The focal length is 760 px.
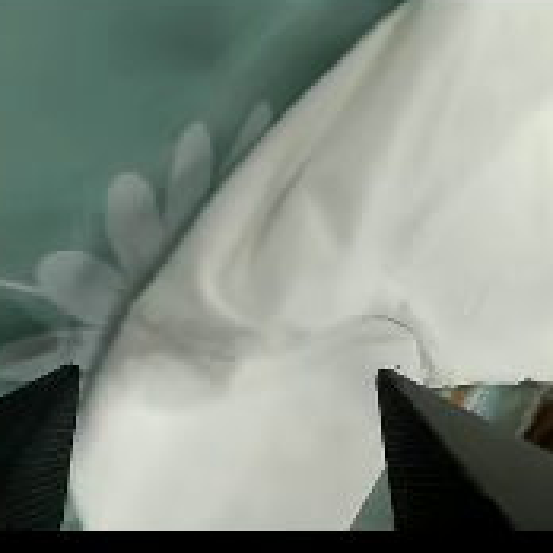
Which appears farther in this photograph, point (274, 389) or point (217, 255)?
point (274, 389)

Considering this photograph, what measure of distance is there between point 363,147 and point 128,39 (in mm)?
97

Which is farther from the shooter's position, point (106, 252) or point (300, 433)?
point (300, 433)

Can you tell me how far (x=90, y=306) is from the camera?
6.67 inches

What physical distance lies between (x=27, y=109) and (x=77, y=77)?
0.038 feet

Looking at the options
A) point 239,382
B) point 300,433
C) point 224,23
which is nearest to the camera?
point 224,23

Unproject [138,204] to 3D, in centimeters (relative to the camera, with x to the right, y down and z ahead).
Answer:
(-3.0, -1.6, 16.6)

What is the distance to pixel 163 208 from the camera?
172 mm

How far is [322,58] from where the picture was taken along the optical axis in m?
0.190

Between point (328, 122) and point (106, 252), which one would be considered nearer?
point (106, 252)

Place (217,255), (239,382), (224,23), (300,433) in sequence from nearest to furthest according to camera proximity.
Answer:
(224,23)
(217,255)
(239,382)
(300,433)

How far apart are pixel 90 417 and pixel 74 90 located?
0.085m

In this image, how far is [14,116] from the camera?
0.435 ft

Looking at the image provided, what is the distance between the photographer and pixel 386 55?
0.693ft

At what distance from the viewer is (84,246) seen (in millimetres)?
159

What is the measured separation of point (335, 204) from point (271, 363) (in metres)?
0.055

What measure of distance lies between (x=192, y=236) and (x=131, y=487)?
79mm

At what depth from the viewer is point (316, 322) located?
0.252m

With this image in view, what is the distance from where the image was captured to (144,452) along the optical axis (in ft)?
0.697

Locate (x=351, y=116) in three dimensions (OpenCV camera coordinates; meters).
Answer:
(0.021, -0.044, 0.212)

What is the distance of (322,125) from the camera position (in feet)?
0.672

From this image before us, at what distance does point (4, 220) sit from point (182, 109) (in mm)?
45

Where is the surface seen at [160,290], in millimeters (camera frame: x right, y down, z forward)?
(-28, 3, 185)
